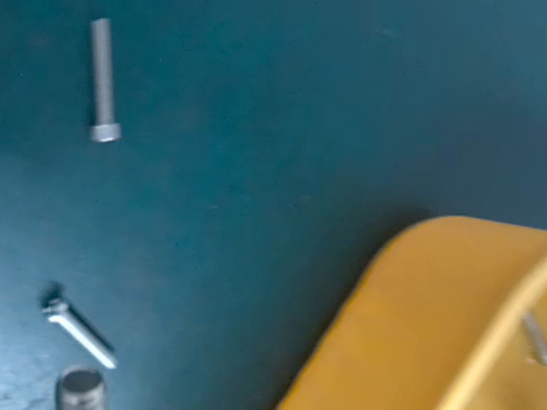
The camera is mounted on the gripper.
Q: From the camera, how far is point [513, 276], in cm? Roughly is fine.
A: About 20 cm from the camera.
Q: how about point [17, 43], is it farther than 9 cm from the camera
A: yes
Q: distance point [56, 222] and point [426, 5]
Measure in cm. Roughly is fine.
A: Around 16 cm, point to point.
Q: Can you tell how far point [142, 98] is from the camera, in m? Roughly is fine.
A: 0.18 m or so.
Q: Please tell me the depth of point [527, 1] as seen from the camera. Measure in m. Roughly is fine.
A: Point [527, 1] sits about 0.26 m away.
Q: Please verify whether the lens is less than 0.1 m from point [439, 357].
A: no
